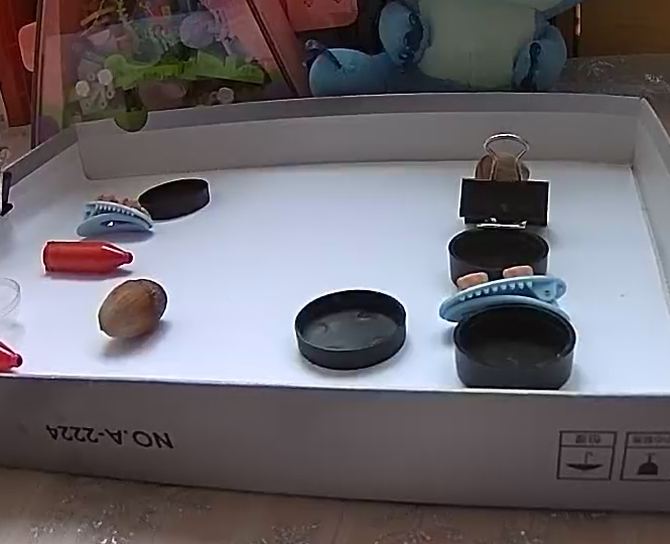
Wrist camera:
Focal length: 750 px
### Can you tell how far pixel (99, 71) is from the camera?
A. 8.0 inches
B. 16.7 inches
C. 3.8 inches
B.

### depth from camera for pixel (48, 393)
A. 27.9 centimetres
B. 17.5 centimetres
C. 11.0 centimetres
B.

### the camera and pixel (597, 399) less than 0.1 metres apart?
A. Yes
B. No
B.

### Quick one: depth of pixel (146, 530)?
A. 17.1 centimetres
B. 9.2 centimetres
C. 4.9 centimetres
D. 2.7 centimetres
A.

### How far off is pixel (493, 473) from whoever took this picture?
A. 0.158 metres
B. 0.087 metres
A.

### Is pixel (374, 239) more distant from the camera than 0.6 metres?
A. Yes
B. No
B.

